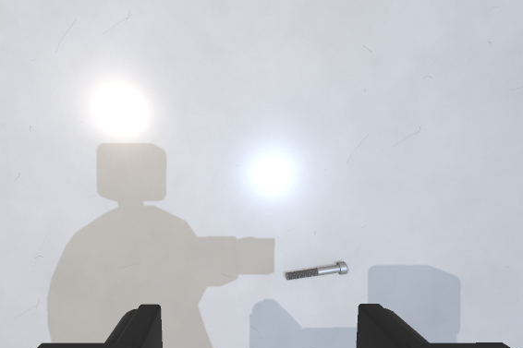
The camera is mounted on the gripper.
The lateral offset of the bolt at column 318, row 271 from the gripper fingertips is 2 inches to the right.
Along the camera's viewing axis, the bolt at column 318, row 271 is 9 inches out.
